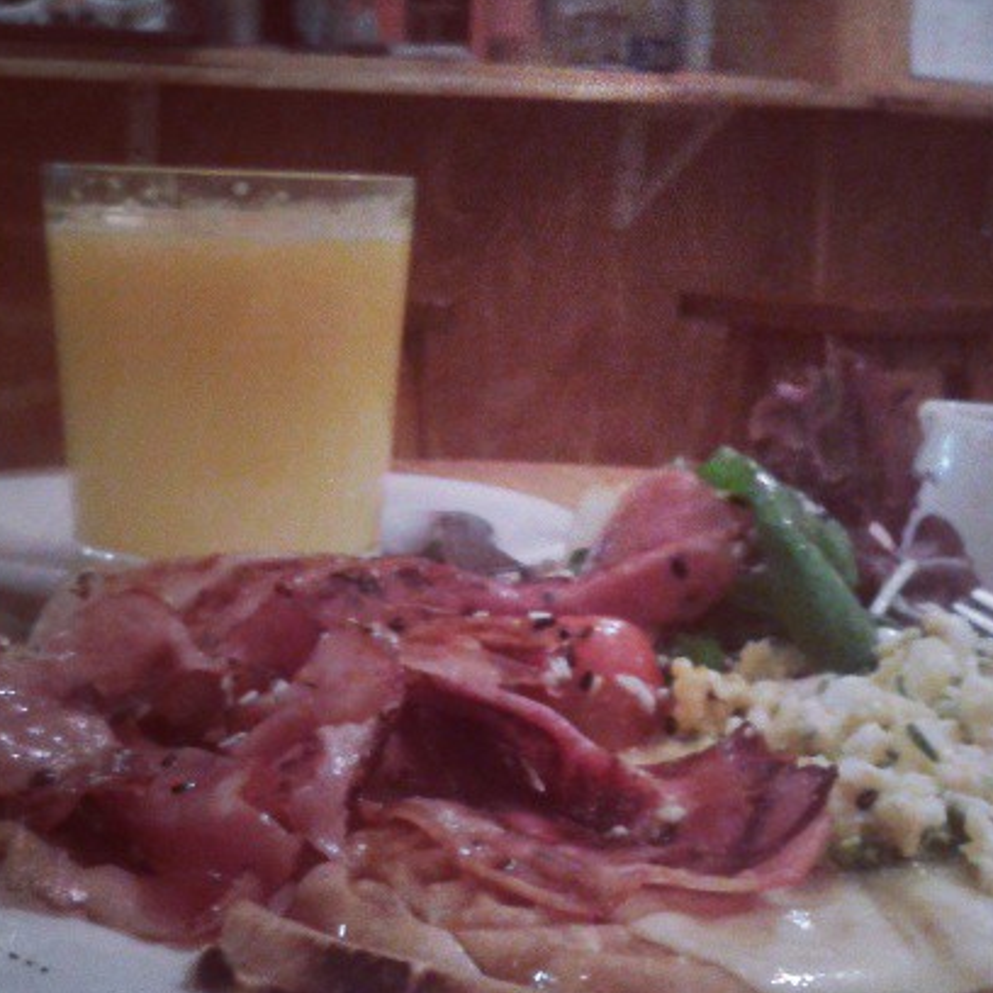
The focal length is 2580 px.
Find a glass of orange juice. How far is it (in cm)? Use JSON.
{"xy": [225, 354], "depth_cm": 63.1}
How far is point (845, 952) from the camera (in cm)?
41.0
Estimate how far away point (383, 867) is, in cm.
43.3
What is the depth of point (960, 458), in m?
0.628
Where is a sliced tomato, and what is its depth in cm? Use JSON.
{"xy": [609, 680], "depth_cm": 48.3}
